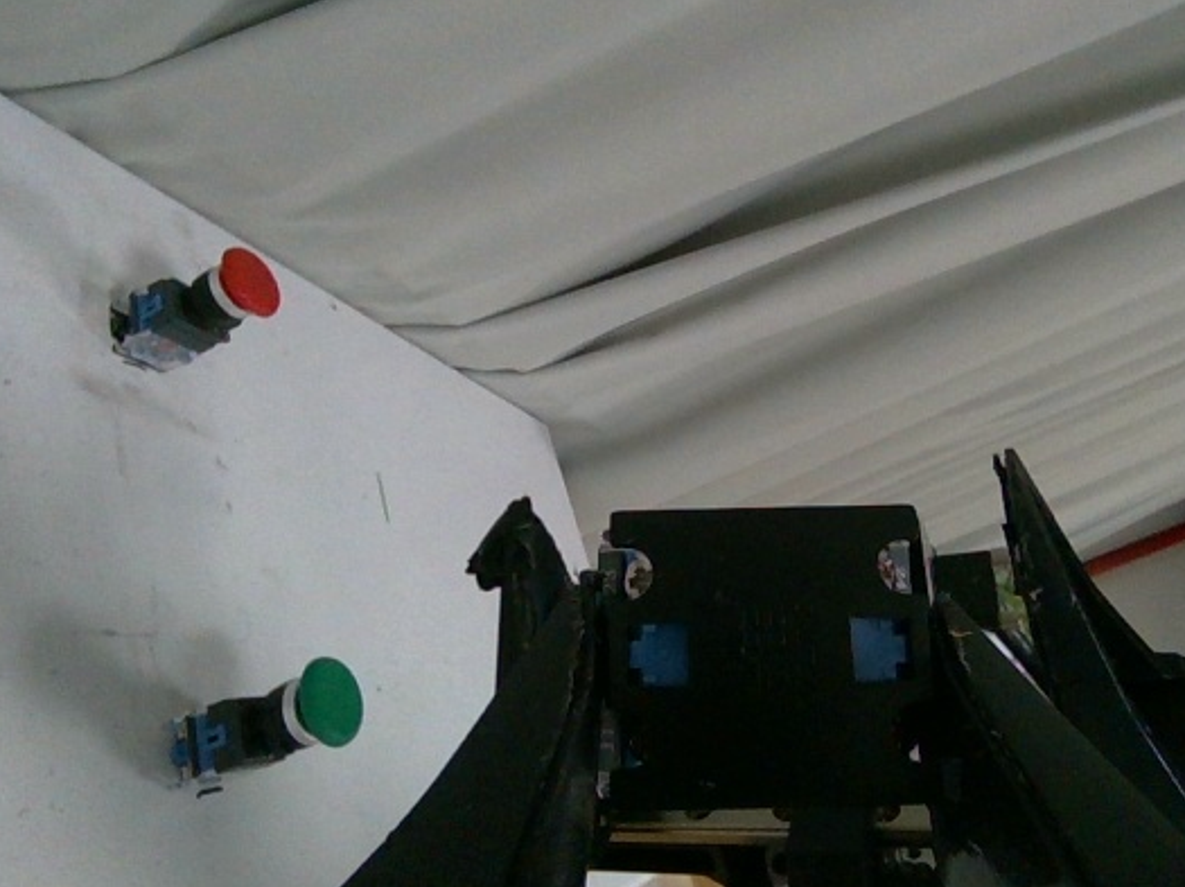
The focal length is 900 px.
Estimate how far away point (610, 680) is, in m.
0.09
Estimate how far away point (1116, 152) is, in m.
0.73
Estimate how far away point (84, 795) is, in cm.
33.8
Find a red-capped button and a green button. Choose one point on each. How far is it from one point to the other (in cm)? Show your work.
Red-capped button: at (247, 276), depth: about 44.9 cm
Green button: at (328, 703), depth: about 38.3 cm
Gap in the image plane: about 20.3 cm
Depth gap = 44.9 - 38.3 = 6.6 cm
Straight-line distance = sqrt(gap in the image plane^2 + depth gap^2) = sqrt(20.3^2 + 6.6^2) = 21.3 cm
